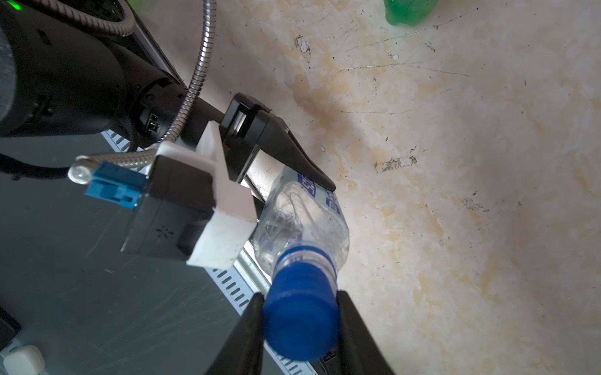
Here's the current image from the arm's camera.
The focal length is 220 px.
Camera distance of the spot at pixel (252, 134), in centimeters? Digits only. 15.8
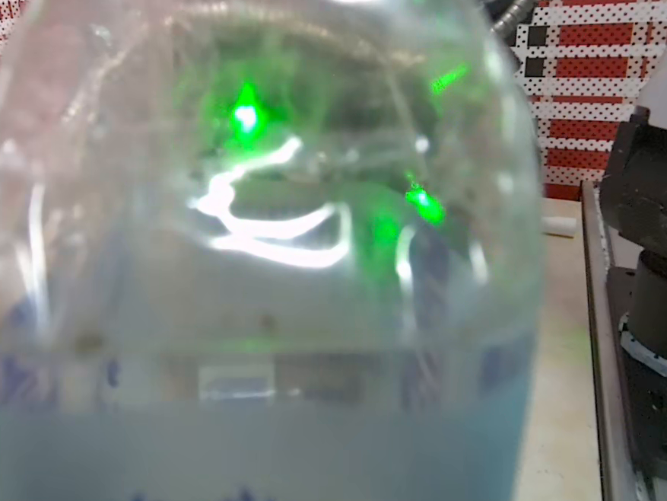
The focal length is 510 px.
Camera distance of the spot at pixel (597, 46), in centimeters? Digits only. 58.6
